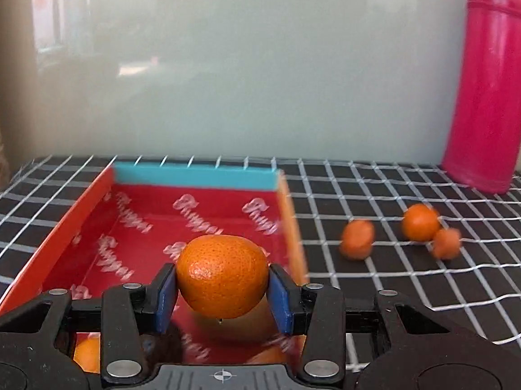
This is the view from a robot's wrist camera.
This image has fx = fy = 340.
How far is the tangerine at (222,272) from where the picture was taken? No need to be exact. Reply in plain English.
The z-distance from the camera to the tangerine at (222,272) is 5 inches.
how wide is the tangerine at (222,272), more than 0.9 inches? Write 1 for yes and 0 for no.
1
